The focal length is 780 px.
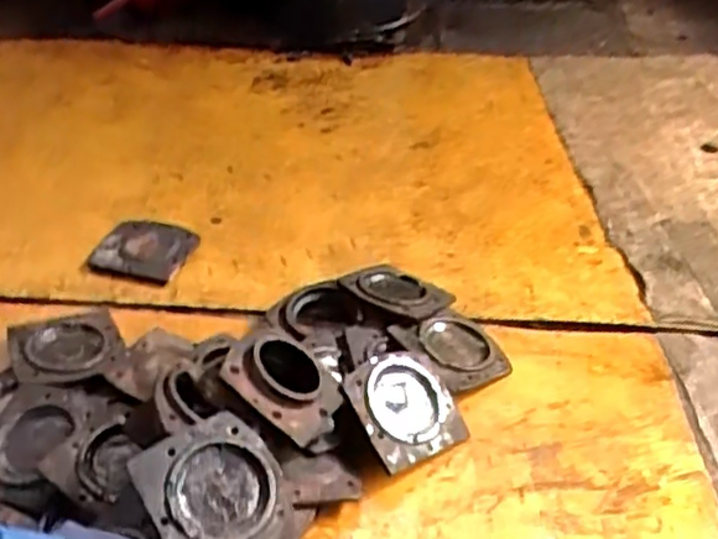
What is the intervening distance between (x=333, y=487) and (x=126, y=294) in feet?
2.455

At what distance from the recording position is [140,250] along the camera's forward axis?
1774 millimetres

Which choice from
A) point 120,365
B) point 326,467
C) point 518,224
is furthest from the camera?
point 518,224

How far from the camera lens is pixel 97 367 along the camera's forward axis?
4.358 feet

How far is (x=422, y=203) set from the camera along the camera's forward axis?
2053 millimetres

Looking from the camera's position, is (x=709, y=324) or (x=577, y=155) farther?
(x=577, y=155)

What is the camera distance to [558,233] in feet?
5.945

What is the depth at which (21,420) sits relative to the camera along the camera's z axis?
1.183m

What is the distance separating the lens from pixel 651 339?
4.594 feet

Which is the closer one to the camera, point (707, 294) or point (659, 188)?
point (707, 294)

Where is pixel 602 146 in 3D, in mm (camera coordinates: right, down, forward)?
(728, -369, 2326)

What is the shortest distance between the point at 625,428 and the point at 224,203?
4.654ft

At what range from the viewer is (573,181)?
214.8cm

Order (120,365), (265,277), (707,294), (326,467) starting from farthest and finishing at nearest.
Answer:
(265,277), (707,294), (120,365), (326,467)

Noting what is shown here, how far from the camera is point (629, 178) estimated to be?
6.973 feet

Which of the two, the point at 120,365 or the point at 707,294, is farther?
the point at 707,294

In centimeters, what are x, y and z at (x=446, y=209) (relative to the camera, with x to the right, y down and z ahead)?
(22.7, -15.6, 202.8)

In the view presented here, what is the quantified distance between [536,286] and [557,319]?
0.430ft

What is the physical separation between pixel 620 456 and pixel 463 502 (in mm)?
257

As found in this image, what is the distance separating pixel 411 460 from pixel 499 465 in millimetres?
143

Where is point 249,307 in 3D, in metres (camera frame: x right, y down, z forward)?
(-0.226, 0.078, 1.614)

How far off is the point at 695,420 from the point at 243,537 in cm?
72.9

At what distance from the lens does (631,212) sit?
6.094ft
